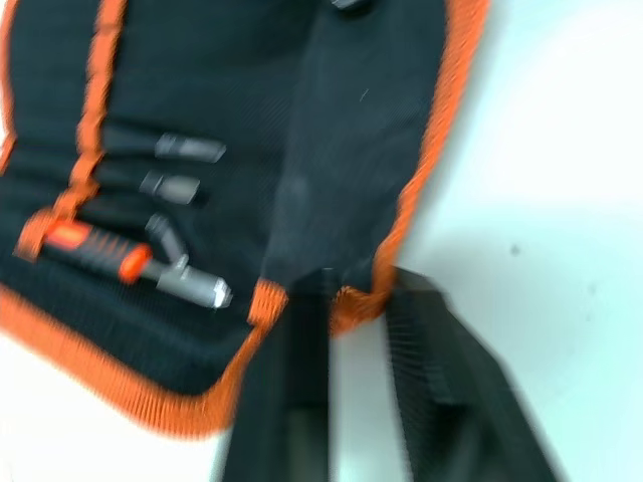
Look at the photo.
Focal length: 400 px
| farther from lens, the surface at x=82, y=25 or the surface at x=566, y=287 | the surface at x=82, y=25 |
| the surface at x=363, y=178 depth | 104 mm |
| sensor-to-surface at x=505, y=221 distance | 97 mm |
